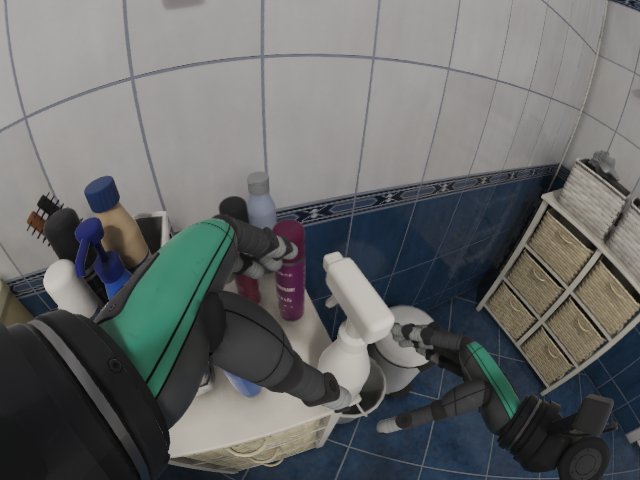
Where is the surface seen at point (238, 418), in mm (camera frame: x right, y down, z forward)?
(-114, 250, 332)

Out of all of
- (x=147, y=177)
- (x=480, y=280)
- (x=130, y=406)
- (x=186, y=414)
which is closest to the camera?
(x=130, y=406)

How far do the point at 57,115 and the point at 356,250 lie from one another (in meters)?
0.737

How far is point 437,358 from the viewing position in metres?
0.306

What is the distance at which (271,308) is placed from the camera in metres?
0.479

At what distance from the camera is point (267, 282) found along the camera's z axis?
522 millimetres

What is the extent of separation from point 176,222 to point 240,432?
381mm

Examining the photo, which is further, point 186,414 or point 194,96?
point 194,96

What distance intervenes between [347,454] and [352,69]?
3.794 ft

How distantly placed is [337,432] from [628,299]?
3.909 ft

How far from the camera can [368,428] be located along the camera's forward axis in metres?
0.909

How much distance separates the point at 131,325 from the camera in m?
0.066

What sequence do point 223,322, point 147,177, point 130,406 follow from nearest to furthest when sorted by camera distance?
point 130,406 → point 223,322 → point 147,177

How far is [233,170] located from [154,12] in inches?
11.88

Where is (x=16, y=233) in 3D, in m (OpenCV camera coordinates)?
(-0.590, -0.013, 0.323)

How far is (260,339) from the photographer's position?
0.097 m

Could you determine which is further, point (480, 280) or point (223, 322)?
point (480, 280)

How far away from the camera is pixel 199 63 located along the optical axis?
0.334 meters

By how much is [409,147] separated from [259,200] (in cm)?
37.4

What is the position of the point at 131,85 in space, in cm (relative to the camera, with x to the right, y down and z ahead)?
(-27.5, -22.5, 30.6)

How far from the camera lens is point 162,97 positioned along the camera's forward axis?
341mm

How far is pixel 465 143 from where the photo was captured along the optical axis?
2.181 feet

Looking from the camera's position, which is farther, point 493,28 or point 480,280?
point 480,280
